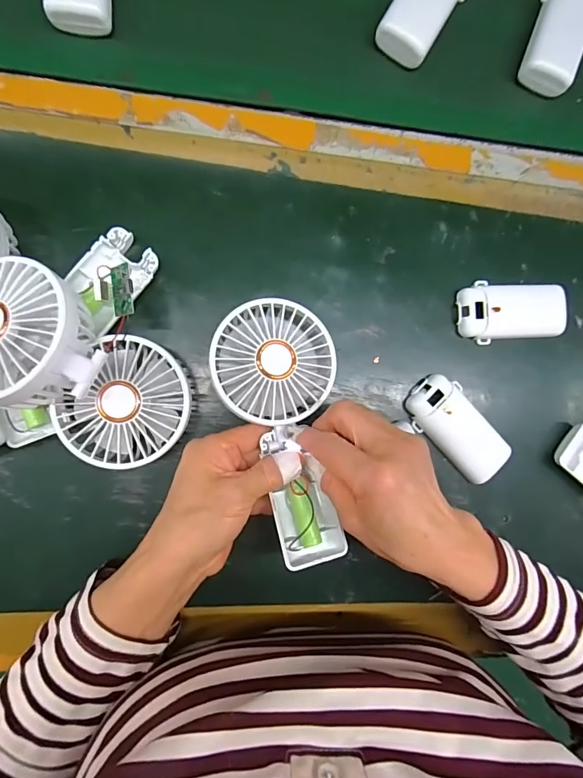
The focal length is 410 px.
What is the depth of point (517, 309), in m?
0.338
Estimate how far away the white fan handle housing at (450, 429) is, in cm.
33.8
